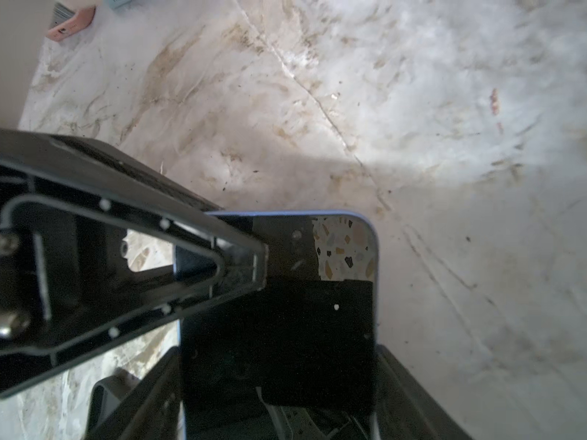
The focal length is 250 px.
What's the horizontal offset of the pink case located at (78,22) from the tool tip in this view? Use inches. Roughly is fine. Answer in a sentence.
The TCP must translate sideways to align with the pink case located at (78,22), by 7 in to the left.
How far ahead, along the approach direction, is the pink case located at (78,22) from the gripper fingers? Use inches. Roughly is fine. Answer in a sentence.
The forward distance from the fingertips along the approach axis to the pink case located at (78,22) is 8 in.
